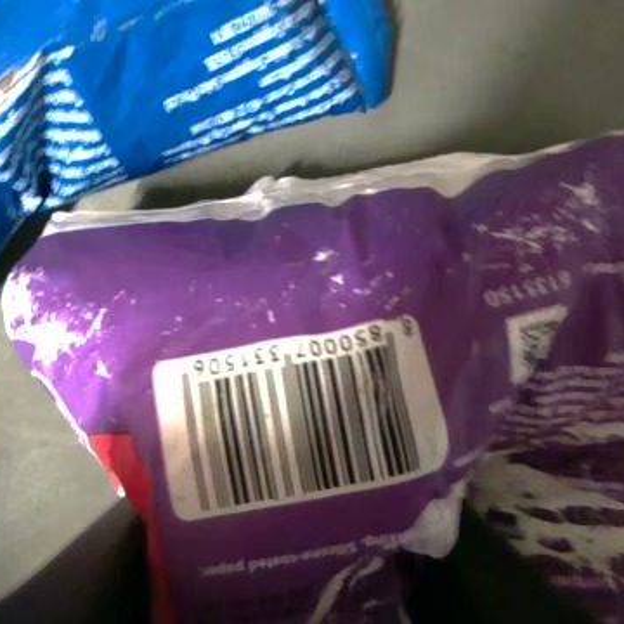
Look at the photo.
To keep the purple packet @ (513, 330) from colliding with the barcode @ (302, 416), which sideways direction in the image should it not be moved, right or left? left
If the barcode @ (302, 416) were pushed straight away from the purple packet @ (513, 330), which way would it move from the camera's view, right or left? left
